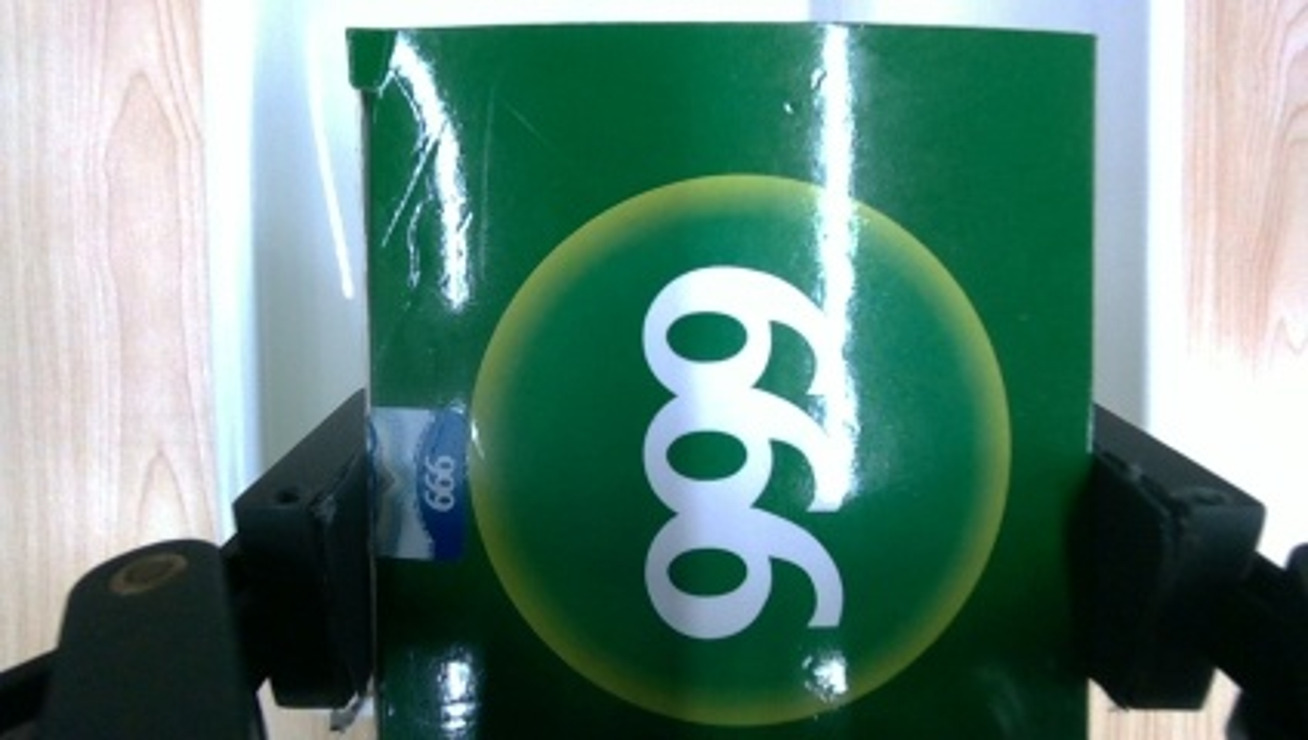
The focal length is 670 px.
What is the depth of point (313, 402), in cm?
23.3
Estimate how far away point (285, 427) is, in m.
0.232
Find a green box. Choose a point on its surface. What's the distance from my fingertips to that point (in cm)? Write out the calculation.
Where the fingertips would meet: at (705, 408), depth ~ 11.2 cm
Green box: at (729, 229), depth ~ 6.8 cm
Forward = object depth - fingertip depth = 6.8 - 11.2 = -4.4 cm
Right of the fingertips ~ -0.1 cm
Down from the fingertips ~ -2.1 cm
Straight-line distance = sqrt(forward**2 + right**2 + down**2) = sqrt((-4.4)**2 + (-0.1)**2 + (-2.1)**2) = 4.9 cm
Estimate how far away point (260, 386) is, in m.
0.231
